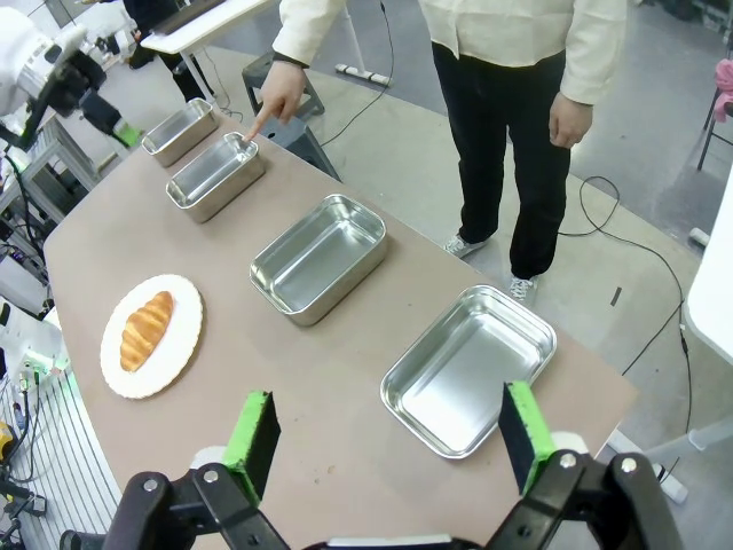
[request] is pixel (572, 182) closer than 400 cm to the camera
A. Yes
B. No
[reply] A.
[request] What's the distance between pixel (572, 182) and pixel (58, 202)?
A. 267 cm
B. 389 cm
[reply] A.
[request] Pixel (217, 366) from pixel (671, 123), distance?
A. 117 cm
B. 967 cm
C. 478 cm
D. 236 cm
[reply] D.
[request] farther from camera: pixel (58, 202) or pixel (103, 374)?
A. pixel (103, 374)
B. pixel (58, 202)
[reply] B.
[request] At what distance from the camera does pixel (217, 366) appear?
A. 107 cm
B. 56 cm
C. 16 cm
D. 30 cm
[reply] B.
[request] Find the distance between pixel (501, 42) and the camera.
A. 34 cm
B. 66 cm
[reply] B.
[request] Calculate the distance from pixel (343, 69) to pixel (103, 374).
A. 469 cm
B. 863 cm
C. 255 cm
D. 1590 cm
[reply] C.
